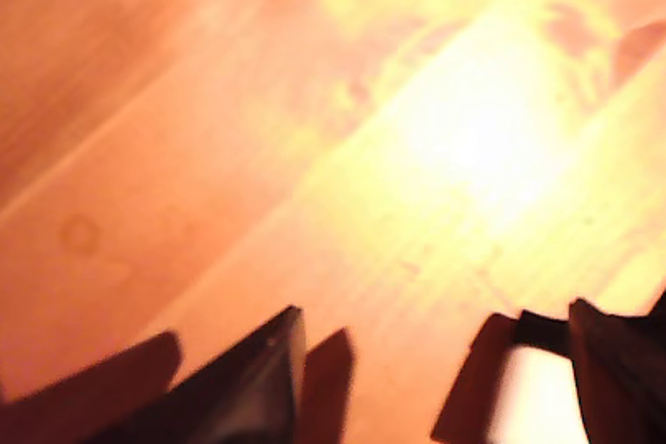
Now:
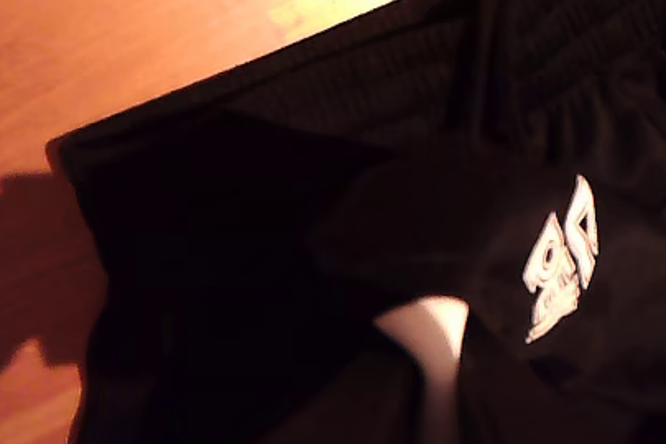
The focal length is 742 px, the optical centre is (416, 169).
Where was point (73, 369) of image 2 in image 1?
out of view
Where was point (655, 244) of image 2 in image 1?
out of view
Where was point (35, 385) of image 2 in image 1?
out of view
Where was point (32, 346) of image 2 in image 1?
out of view
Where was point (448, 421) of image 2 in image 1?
on the gripper
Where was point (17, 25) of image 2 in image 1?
hidden
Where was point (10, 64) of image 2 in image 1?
hidden
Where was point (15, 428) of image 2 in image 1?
out of view
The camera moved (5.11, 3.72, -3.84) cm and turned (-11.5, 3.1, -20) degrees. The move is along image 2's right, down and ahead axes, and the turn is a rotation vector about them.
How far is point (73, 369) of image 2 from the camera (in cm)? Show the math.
Match in image 1: out of view, so can't triangulate
Depth by eye ≈ 26.1 cm
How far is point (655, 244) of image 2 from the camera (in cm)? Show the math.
Match in image 1: out of view, so can't triangulate
Depth by eye ≈ 29.3 cm
